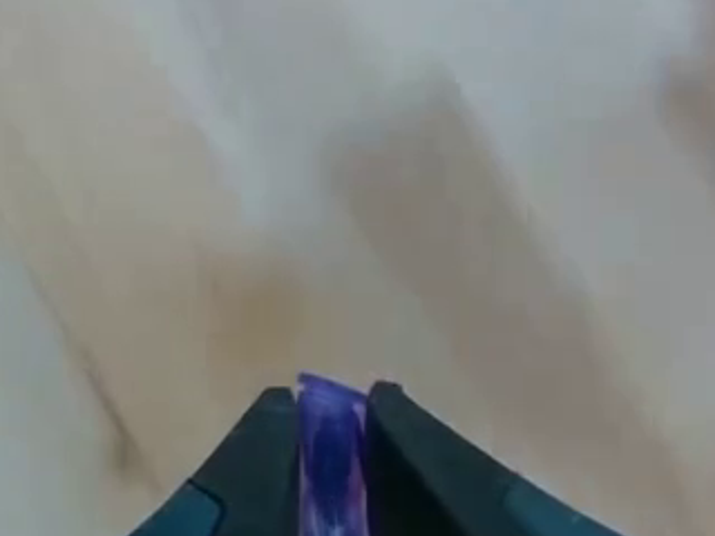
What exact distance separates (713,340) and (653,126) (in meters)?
0.041

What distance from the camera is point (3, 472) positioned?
0.144 meters

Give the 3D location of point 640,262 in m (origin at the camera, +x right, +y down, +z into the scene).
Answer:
(0.051, -0.001, 0.140)

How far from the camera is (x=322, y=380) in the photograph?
0.466 ft

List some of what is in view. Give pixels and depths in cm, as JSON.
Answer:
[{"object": "thin purple marker", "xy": [331, 461], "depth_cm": 10.8}]

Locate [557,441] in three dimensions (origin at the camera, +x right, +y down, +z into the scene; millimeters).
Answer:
(38, 33, 143)

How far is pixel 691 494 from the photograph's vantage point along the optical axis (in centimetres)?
14.4

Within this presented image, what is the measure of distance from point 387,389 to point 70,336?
2.82 inches

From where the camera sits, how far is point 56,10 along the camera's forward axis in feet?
0.449

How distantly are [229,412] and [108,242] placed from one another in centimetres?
4.1

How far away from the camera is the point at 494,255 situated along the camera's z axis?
0.461 feet

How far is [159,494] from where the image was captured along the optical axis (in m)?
0.144

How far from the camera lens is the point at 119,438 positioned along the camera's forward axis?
0.143m

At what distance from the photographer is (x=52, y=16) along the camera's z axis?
137mm

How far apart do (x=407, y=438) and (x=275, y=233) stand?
6.4 cm
